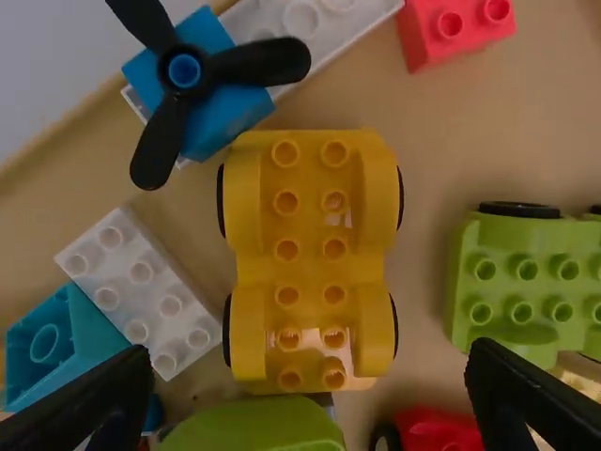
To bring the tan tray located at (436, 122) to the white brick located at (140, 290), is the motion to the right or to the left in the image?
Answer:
Left.
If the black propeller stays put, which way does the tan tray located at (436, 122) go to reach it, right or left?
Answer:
Left.
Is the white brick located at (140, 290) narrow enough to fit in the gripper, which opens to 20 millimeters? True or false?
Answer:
False.
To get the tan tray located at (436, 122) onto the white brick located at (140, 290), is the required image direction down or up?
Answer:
Down.
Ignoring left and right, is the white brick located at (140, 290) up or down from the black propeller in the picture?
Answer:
Down.
